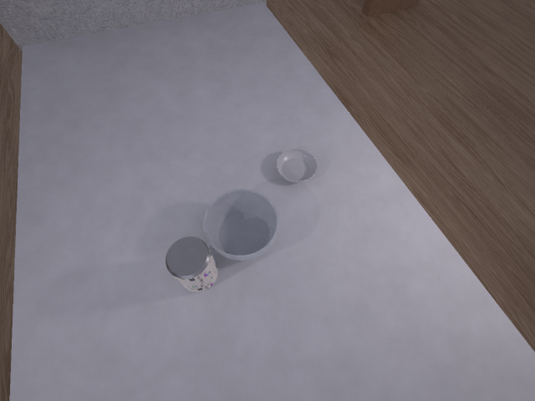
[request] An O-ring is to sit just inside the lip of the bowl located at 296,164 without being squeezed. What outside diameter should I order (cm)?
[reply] Roughly 9.6 centimetres
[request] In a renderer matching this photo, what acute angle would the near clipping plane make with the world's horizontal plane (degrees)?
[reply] Roughly 30 deg
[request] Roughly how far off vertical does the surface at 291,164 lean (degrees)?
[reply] Roughly 89 deg
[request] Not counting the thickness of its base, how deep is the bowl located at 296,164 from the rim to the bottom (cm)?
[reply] Roughly 1.9 centimetres
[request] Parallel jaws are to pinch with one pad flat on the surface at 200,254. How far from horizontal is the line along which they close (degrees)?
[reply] Roughly 90 deg
